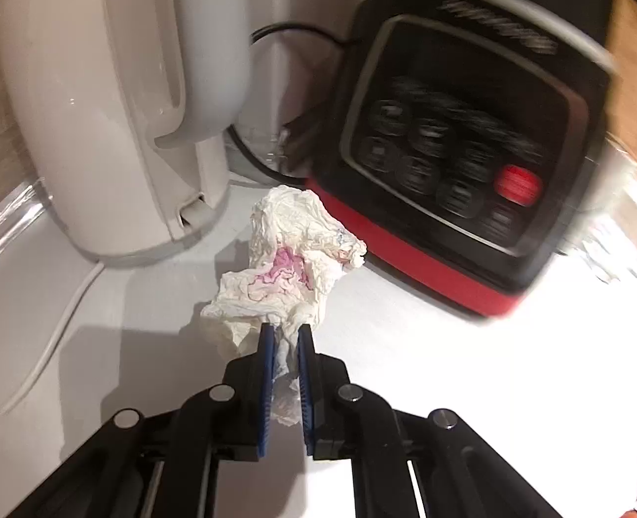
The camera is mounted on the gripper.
The z-distance from the camera to pixel (348, 362) is seventeen centimetres.
Of the two, pixel (393, 278) and pixel (111, 170), the one nearest the camera is pixel (111, 170).
Seen from the camera, pixel (294, 89) lies at a depth of twenty-two centimetres.
In camera coordinates, pixel (67, 343) has a depth of fourteen centimetres.
